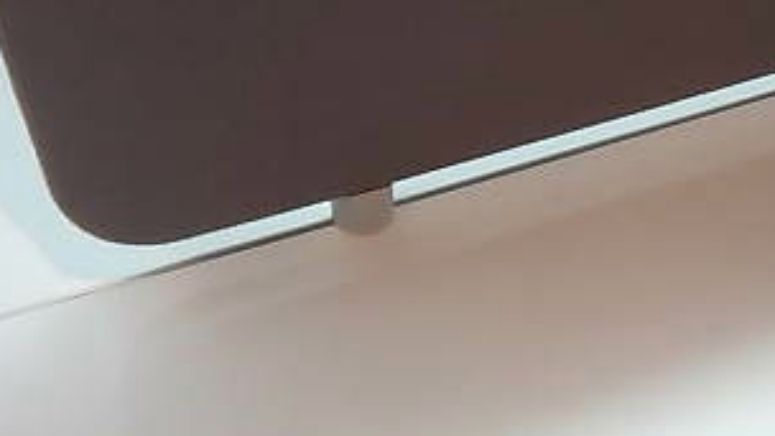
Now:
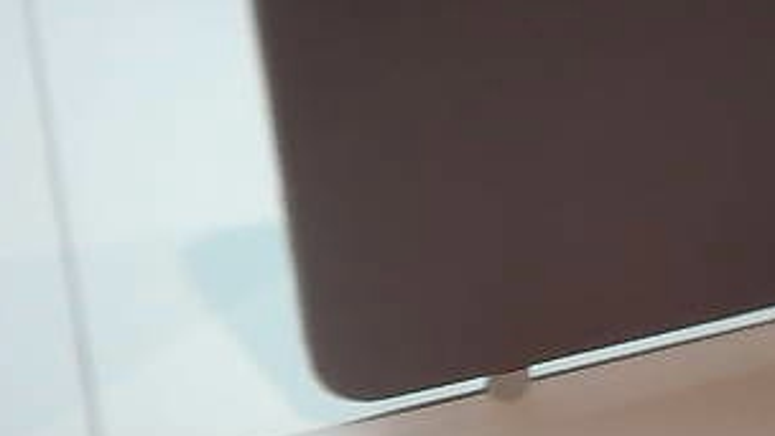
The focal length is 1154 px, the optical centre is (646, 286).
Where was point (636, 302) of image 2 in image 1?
[535, 80]
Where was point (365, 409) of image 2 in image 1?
[156, 257]
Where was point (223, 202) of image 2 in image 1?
out of view
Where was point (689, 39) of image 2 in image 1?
out of view
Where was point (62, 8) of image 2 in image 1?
out of view
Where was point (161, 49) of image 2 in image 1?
out of view
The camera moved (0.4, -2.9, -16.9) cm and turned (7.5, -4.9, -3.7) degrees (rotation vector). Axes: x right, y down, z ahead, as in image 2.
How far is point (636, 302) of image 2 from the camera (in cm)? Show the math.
Same point in image 1: (535, 80)
Lens distortion: small
Without the rotation = (535, 80) rotated by (-7.5, 4.9, 3.7) degrees = (643, 230)
Shift in y = 230 - 302 = -72 px
Pixels from centre = 230 - 286 = -56 px
Depth = (focal length * move down - pixels from centre * move ahead) / shift = (1154 * (-2.9) - (-56) * (-16.9)) / (-72) = (-3346.6 - 946.4) / (-72) = -4293 / (-72) = 59.6 cm
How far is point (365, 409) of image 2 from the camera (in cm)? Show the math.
Same point in image 1: (156, 257)
Lens distortion: small
Without the rotation = (156, 257) rotated by (-7.5, 4.9, 3.7) degrees = (265, 379)
Shift in x = 265 - 365 = -100 px
Pixels from centre = 265 - 646 = -381 px
Depth = (focal length * move right - pixels from centre * move ahead) / shift = (1154 * 0.4 - (-381) * (-16.9)) / (-100) = (461.6 - 6438.9) / (-100) = -5977.3 / (-100) = 59.8 cm
